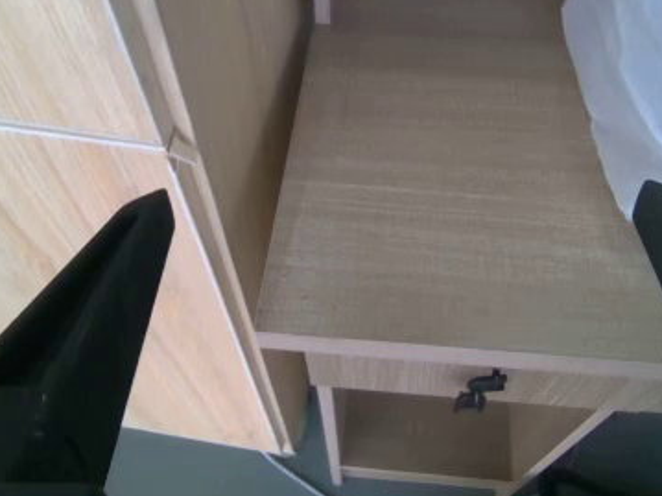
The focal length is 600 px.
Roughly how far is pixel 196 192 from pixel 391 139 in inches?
6.80

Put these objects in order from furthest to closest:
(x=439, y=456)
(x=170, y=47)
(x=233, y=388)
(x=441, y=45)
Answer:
(x=439, y=456) → (x=233, y=388) → (x=441, y=45) → (x=170, y=47)

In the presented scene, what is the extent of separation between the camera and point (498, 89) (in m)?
0.52

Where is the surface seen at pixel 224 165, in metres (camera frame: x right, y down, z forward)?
(-0.075, -0.058, 0.429)

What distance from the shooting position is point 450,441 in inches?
36.65

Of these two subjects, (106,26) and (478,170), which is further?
(478,170)

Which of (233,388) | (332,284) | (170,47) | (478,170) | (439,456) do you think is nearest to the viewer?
(170,47)

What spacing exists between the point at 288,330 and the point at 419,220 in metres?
0.13

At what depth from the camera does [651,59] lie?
408 mm

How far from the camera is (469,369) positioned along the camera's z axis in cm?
45.0

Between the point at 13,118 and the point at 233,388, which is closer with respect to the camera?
the point at 13,118

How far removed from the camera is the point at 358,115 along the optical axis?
1.654 feet

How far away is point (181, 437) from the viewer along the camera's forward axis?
105.4 cm

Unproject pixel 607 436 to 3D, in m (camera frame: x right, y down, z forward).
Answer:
(0.473, 0.322, 1.032)

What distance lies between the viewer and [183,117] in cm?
34.5

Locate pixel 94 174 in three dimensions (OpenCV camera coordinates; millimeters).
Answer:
(-148, -46, 382)

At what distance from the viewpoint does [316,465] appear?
101.7 cm

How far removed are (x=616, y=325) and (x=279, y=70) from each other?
0.33 metres

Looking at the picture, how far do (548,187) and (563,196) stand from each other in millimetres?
13

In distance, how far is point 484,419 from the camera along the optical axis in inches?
37.12

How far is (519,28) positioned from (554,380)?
1.067 feet

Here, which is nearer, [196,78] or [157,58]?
[157,58]

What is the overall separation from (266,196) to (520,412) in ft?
1.77
